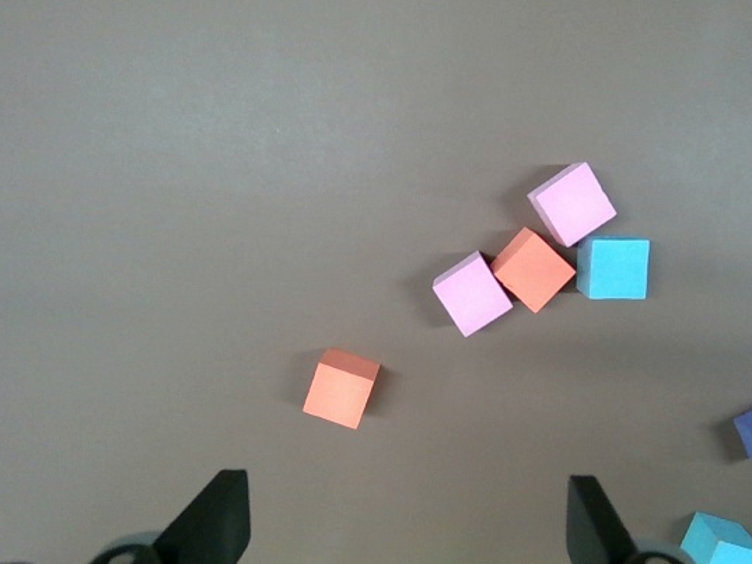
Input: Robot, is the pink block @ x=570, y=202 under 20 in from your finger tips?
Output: Yes.
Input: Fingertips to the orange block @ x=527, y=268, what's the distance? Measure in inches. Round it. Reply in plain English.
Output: 16 in away.
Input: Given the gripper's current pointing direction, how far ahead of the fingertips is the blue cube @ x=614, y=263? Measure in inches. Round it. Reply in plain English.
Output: 16 in or so.
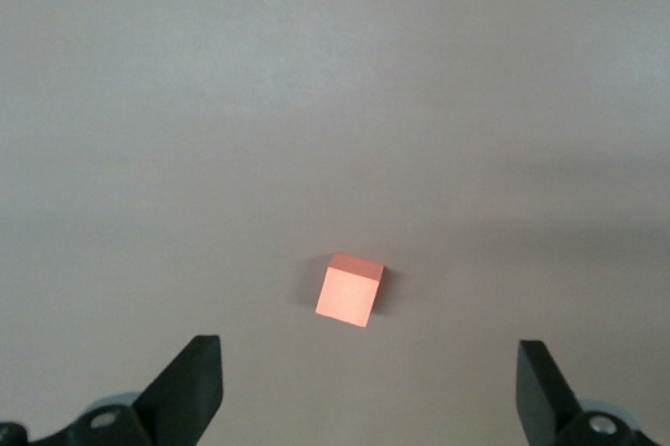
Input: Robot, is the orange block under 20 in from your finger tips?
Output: Yes.
